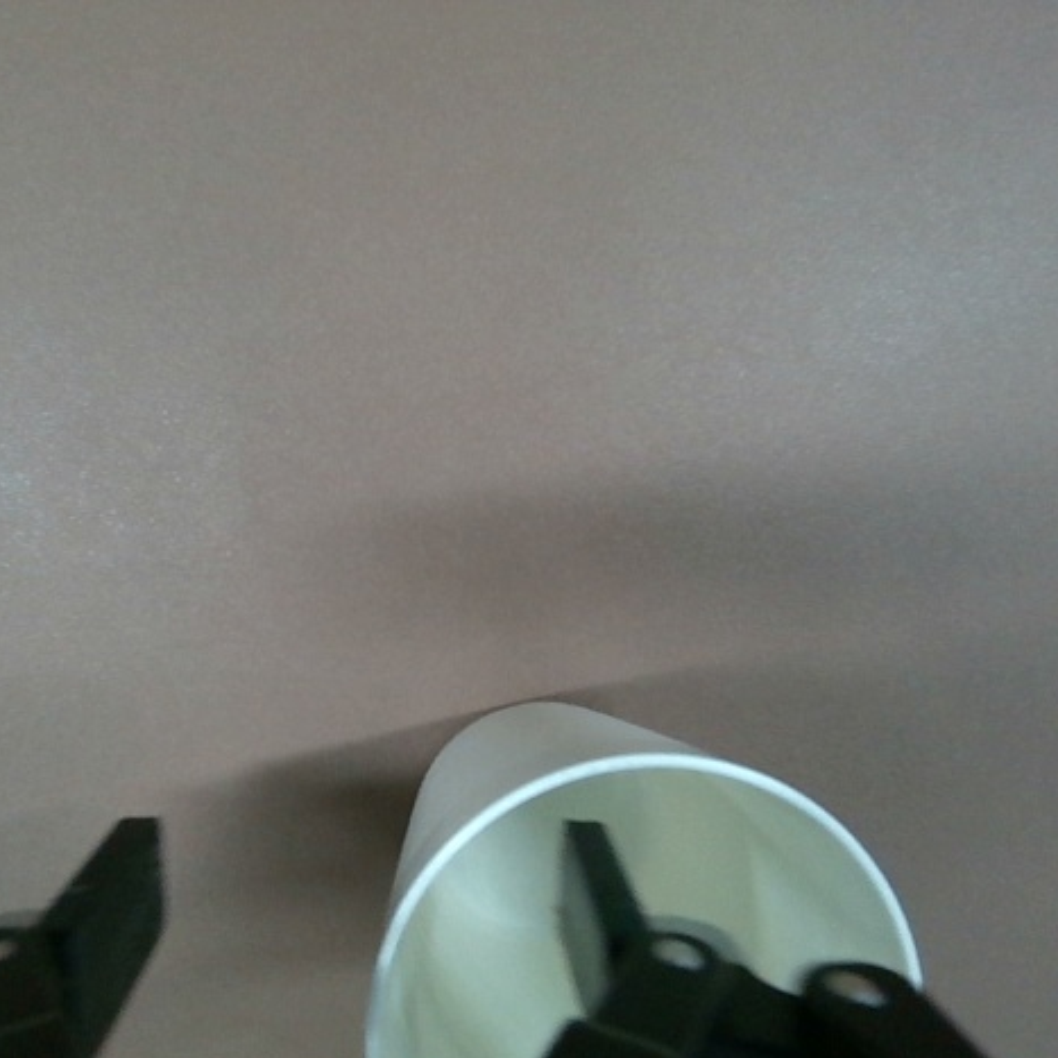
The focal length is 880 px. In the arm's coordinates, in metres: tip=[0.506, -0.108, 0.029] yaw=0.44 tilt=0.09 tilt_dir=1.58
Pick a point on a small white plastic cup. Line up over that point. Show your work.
Small white plastic cup: at (732, 855)
Going straight down, the gripper lands at: (359, 885)
Error right in the image ≈ 0.081 m
Error up in the image ≈ -0.006 m (measured in the arm's xy plane; from this camera angle, the point appears above the landing spot)
Image right, in the arm's axes = (cos(yaw), sin(yaw)) = (cos(0.44), sin(0.44)) = (0.905, 0.426)
Image up, in the arm's axes = (-sin(yaw), cos(yaw)) = (-0.426, 0.905)
Move = error right · image right + error up · image up = 0.081 · (0.905, 0.426) + (-0.006) · (-0.426, 0.905) = (0.076, 0.029) m
New position = tip + move = (0.506, -0.108) + (0.076, 0.029) = (0.582, -0.079) m
Distance to move = √(0.076² + 0.029²) = 0.081 m
Lined up before the move (within 0.02 m)? 0.081 ≥ 0.02, so no
